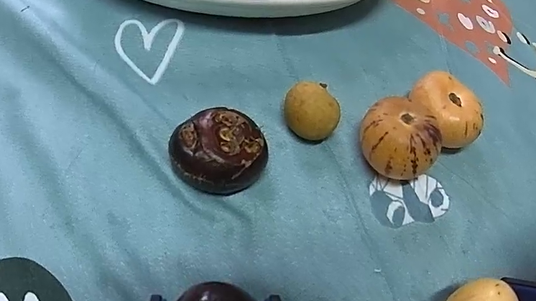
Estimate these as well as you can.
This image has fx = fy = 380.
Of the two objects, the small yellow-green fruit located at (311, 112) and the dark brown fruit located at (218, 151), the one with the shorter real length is the small yellow-green fruit.
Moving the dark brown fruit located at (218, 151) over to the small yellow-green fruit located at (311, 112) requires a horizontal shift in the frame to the right.
